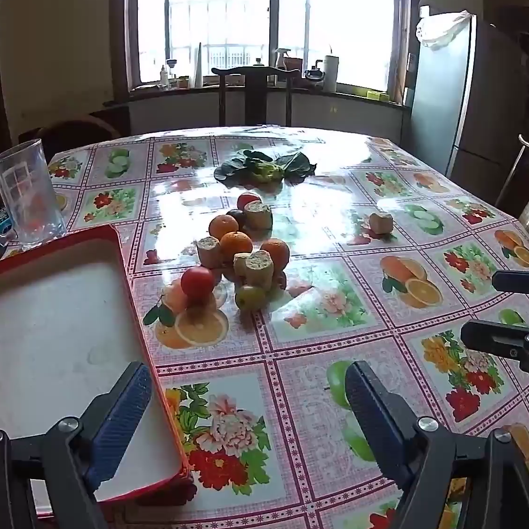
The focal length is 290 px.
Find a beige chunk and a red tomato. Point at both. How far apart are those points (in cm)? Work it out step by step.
Beige chunk: pixel (258, 263), depth ≈ 26.5 cm
Red tomato: pixel (197, 280), depth ≈ 26.3 cm
Offset in the image plane ≈ 5.7 cm
Depth offset = 26.5 - 26.3 = 0.2 cm
Total distance = sqrt(offset in the image plane^2 + depth offset^2) = sqrt(5.7^2 + 0.2^2) = 5.7 cm
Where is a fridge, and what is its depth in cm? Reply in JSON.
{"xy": [462, 138], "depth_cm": 103.6}
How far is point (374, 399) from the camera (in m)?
0.09
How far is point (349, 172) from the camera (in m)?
0.51
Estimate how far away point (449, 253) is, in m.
0.34
